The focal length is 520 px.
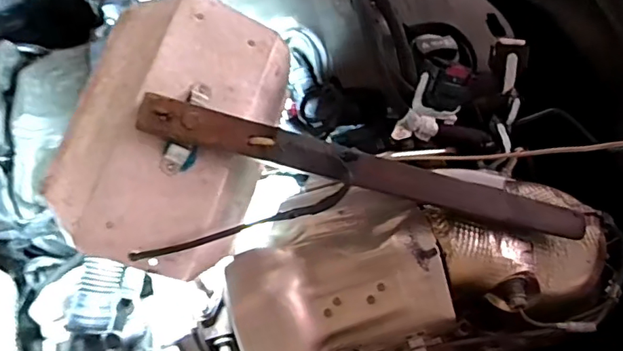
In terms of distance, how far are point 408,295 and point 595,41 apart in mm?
535

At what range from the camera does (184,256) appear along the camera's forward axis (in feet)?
1.422

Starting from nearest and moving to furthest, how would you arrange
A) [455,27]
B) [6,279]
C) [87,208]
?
1. [87,208]
2. [6,279]
3. [455,27]

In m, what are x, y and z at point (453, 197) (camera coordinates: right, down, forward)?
(0.134, 0.021, 0.481)

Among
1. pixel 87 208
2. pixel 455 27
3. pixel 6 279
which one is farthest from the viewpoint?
pixel 455 27

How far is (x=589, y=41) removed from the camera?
0.763 metres

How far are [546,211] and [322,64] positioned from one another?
0.277 metres

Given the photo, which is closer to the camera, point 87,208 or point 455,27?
point 87,208

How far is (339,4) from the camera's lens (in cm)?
58.6

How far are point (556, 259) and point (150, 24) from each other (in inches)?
18.18

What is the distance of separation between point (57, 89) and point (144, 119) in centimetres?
26.6

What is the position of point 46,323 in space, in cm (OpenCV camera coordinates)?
(-24.8, 13.9, 51.4)

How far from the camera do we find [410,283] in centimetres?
47.4

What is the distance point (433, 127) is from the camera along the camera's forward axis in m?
0.520

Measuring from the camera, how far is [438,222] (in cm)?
49.7

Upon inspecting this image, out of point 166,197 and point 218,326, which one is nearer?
point 166,197

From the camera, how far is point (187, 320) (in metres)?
0.491

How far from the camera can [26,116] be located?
1.930 ft

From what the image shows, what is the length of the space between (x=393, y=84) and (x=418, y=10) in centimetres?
16.2

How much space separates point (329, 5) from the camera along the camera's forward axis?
0.587 meters

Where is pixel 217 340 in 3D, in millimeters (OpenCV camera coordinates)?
(-87, 155, 501)

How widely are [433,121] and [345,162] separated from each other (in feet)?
0.415

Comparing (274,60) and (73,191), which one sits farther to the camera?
(274,60)
